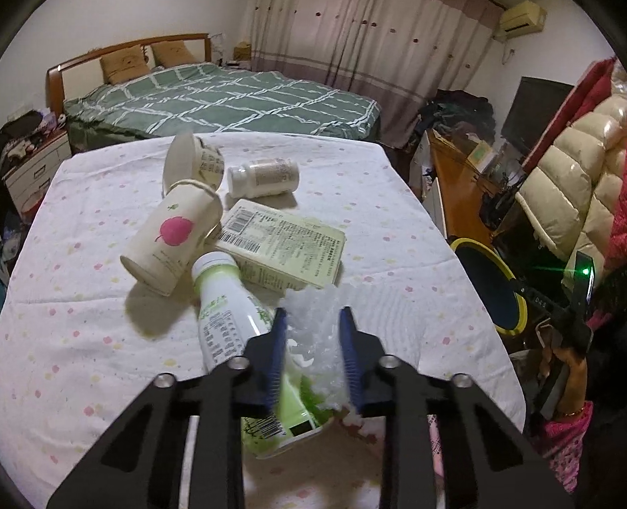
<question>depth of the surface at column 502, row 299
In millimetres, please. Leave out the unit.</question>
<answer>427</answer>
<question>I'm wondering how far the surface at column 360, row 60 is from the surface at column 383, row 229. In millimetres, please. Leave out the unit.</question>
<answer>2872</answer>
<question>Of the surface at column 437, row 313 and the surface at column 360, row 60, is the latter farther from the camera? True or false?</question>
<answer>True.</answer>
